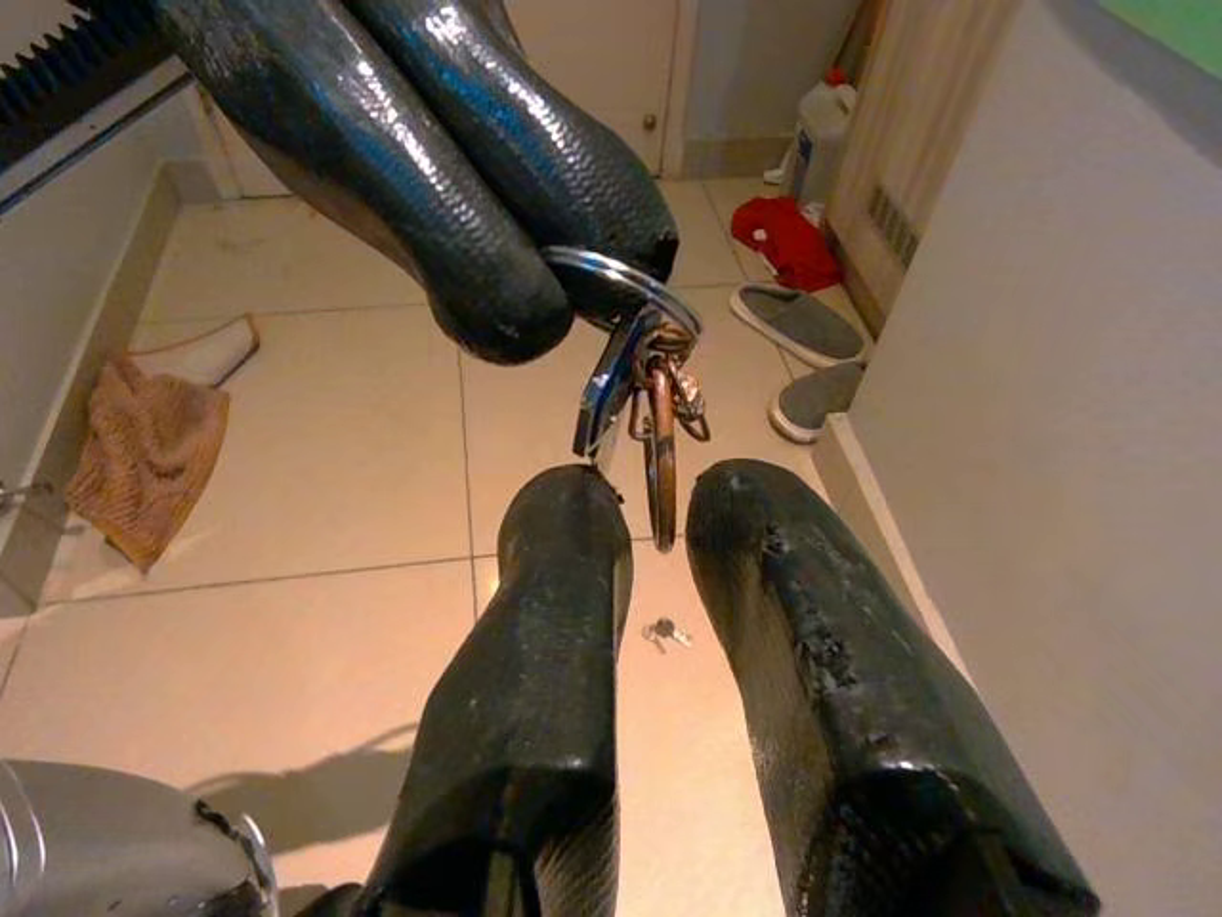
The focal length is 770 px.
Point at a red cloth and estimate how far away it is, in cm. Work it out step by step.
Pixel: (787, 239)
Edges: (769, 264), (812, 221)
Apparent size = √((812 − 769)² + (264 − 221)²) = 61 px
True size ≈ 10.0 cm
Distance = focal length × true size ÷ apparent size = 770 × 10.0 ÷ 61 = 126.2 cm
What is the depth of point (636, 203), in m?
0.091
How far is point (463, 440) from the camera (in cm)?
107.8
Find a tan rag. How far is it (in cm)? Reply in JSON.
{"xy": [140, 449], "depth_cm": 104.5}
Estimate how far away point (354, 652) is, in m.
0.888
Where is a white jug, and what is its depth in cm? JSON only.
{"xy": [827, 130], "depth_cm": 122.5}
